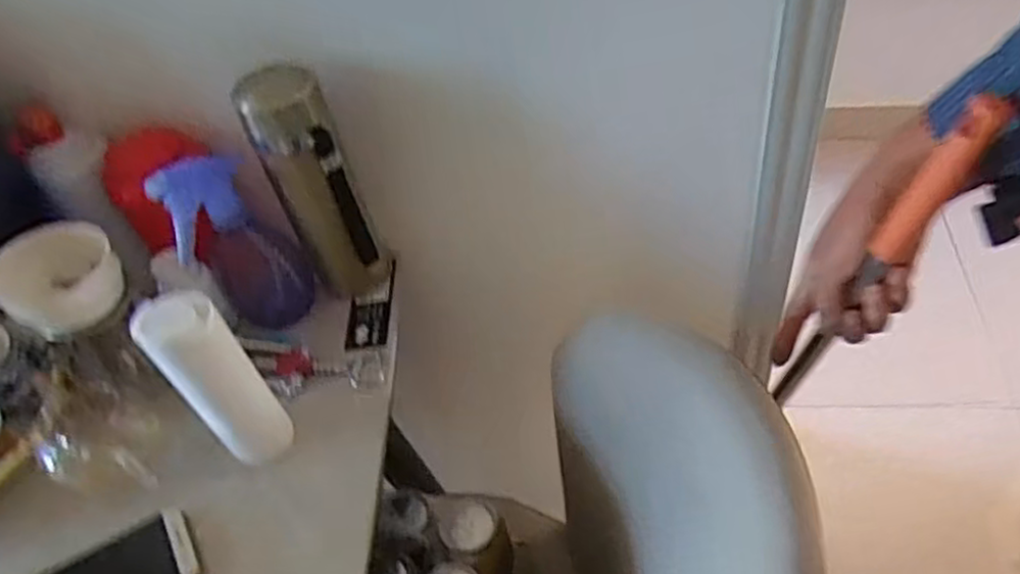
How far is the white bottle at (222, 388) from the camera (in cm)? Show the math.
Edges: (149, 299), (280, 457)
Physical span ≈ 15.8 cm
Apparent span = √((280 - 149)² + (457 - 299)²) = 205 px
Focal length ≈ 730 px
Depth = focal length × physical span / apparent span = 730 × 15.8 / 205 = 56.3 cm
